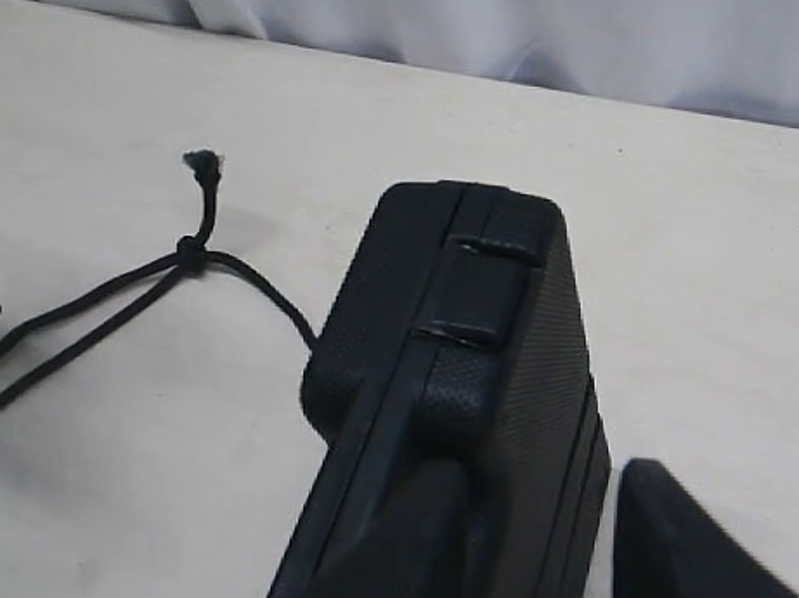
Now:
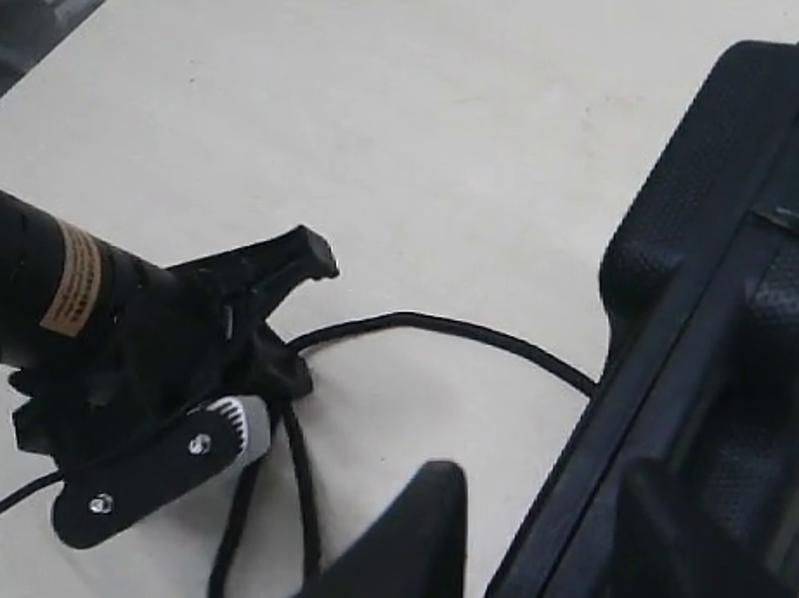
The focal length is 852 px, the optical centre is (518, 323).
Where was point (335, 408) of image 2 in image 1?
[114, 563]
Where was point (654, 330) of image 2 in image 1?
[345, 440]
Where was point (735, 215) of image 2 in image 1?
[402, 332]
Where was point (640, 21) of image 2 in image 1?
[366, 143]
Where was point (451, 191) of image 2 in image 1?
[208, 324]
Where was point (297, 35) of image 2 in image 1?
[27, 194]
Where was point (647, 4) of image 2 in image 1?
[370, 127]
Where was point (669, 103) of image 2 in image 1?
hidden
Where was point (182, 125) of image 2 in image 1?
out of view
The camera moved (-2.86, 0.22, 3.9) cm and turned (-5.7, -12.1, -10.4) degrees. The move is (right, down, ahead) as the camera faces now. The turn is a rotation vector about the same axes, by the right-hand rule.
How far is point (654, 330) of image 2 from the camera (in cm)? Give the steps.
In image 1: (345, 440)
Lens distortion: small
Without the rotation = (345, 440) rotated by (5.7, 12.1, 10.4) degrees = (517, 337)
Parallax in x = 517 - 654 = -137 px
Pixels from centre = 517 - 518 = -1 px
Depth = (focal length * move right - pixels from centre * move ahead) / parallax = (852 * (-2.86) - (-1) * 3.9) / (-137) = (-2436.72 - (-3.9)) / (-137) = -2432.82 / (-137) = 17.8 cm
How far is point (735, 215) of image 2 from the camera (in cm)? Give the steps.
In image 1: (402, 332)
Lens distortion: small
Without the rotation = (402, 332) rotated by (5.7, 12.1, 10.4) degrees = (590, 243)
Parallax in x = 590 - 735 = -145 px
Pixels from centre = 590 - 518 = 72 px
Depth = (focal length * move right - pixels from centre * move ahead) / parallax = (852 * (-2.86) - 72 * 3.9) / (-145) = (-2436.72 - 280.8) / (-145) = -2717.52 / (-145) = 18.7 cm
